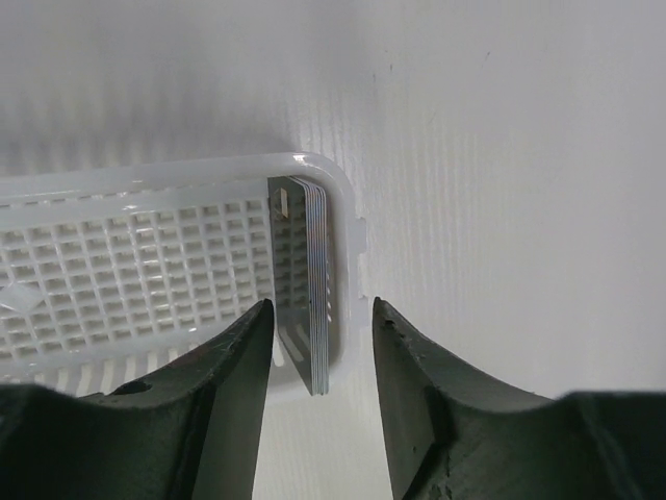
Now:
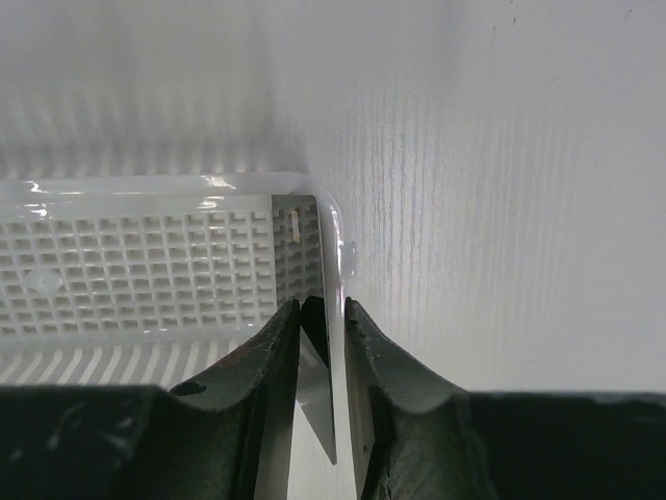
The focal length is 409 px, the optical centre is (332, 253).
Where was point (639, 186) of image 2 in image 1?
[521, 204]
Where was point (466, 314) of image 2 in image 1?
hidden
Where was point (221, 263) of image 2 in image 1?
moved
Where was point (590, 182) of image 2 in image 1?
[481, 206]
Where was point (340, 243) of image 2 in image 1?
moved
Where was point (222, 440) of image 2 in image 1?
on the gripper
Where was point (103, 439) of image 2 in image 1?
on the gripper
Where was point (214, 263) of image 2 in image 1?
moved
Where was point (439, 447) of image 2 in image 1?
on the gripper
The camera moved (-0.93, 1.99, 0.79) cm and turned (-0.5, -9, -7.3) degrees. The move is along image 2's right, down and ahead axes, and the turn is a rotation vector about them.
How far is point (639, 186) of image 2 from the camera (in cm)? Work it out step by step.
Match in image 1: (521, 204)
Lens distortion: small
Corrected for the turn = (521, 204) rotated by (0.5, 9, 7.3) degrees = (611, 227)
Parallax in y = 227 - 186 = 41 px
Pixels from centre = 227 - 253 = -26 px
Depth = (focal length * move down - pixels from centre * move ahead) / parallax = (409 * 1.99 - (-26) * 0.79) / 41 = (813.91 - (-20.54)) / 41 = 834.45 / 41 = 20.4 cm
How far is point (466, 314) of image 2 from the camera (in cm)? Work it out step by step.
Match in image 1: hidden, so can't triangulate
Depth ~ 22.1 cm
